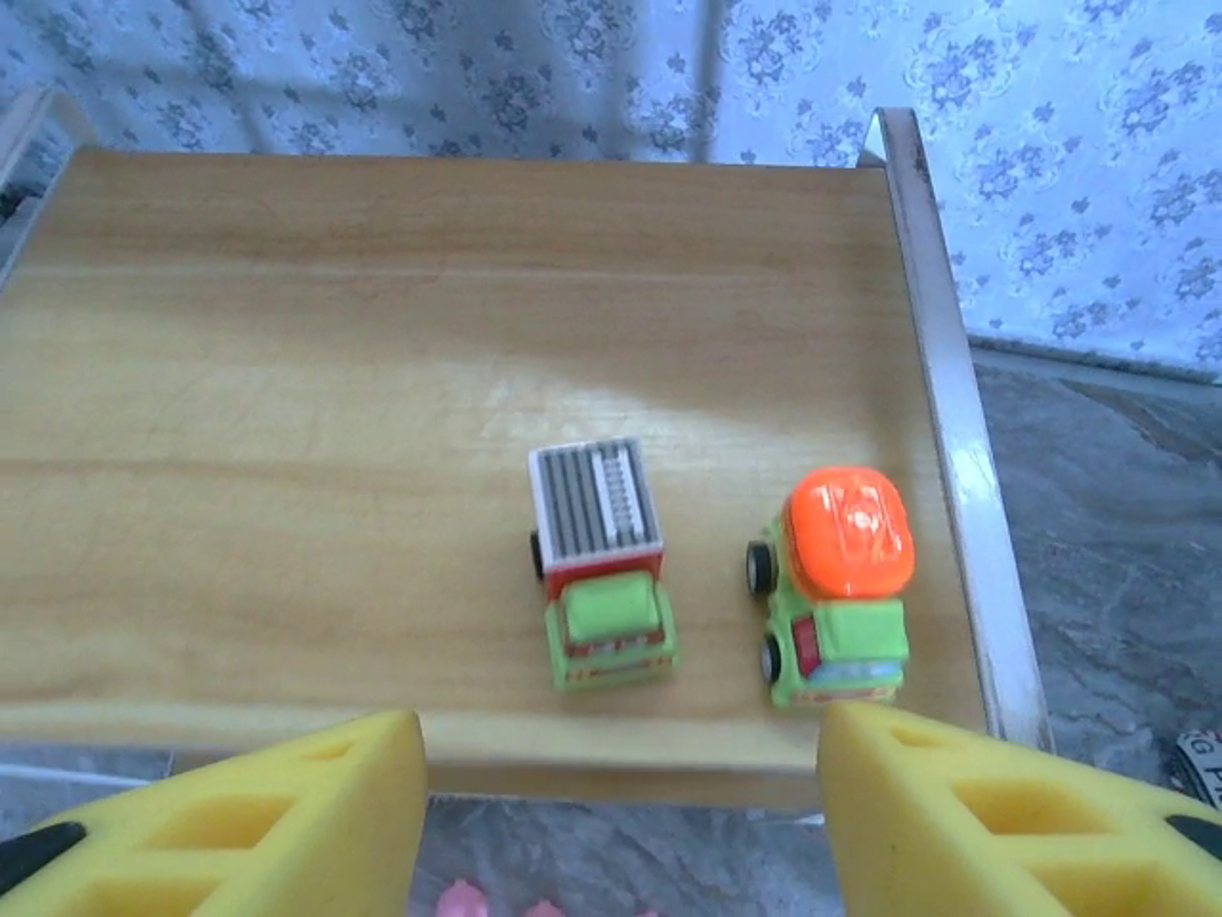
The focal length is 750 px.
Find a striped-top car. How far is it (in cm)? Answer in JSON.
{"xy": [596, 539], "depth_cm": 15.9}
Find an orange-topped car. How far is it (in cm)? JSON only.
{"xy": [833, 562], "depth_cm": 16.0}
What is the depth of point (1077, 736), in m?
0.490
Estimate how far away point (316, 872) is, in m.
0.063
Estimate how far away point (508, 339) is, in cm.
22.7
